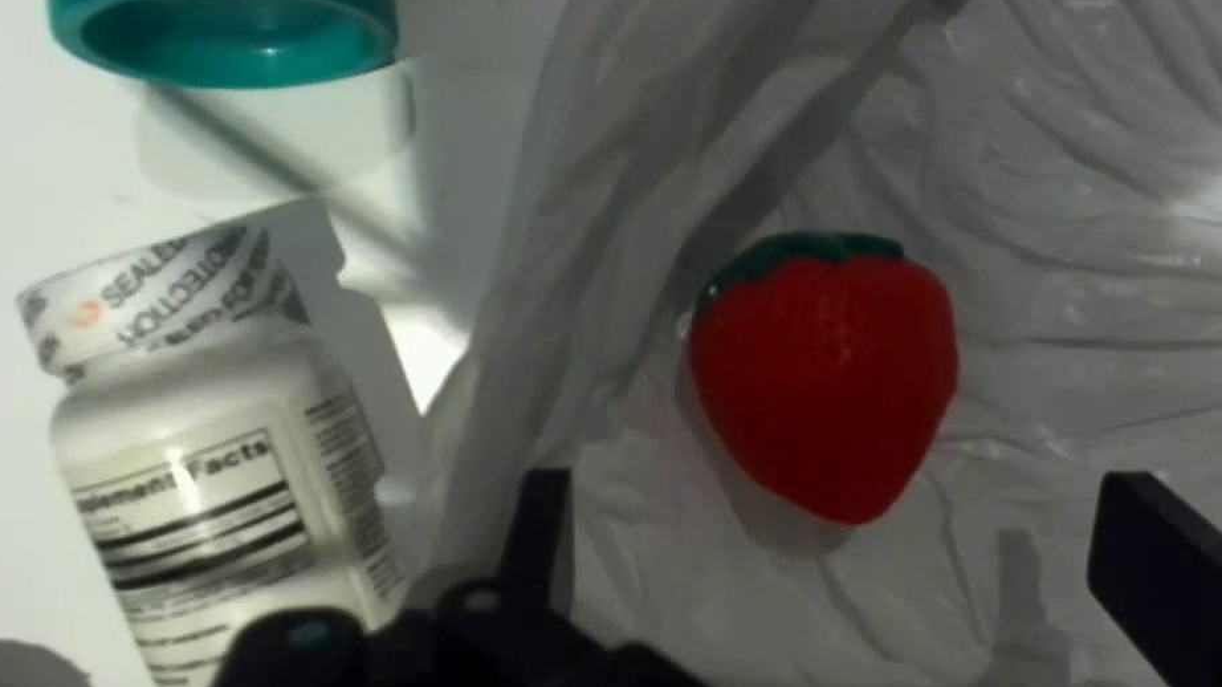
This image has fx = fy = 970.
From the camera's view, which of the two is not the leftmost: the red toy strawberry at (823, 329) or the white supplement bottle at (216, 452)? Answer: the red toy strawberry
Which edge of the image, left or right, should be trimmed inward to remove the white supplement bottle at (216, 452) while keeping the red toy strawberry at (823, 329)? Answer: left
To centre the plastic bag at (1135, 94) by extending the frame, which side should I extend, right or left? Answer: right
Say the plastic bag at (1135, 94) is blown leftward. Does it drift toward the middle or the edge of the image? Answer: the middle
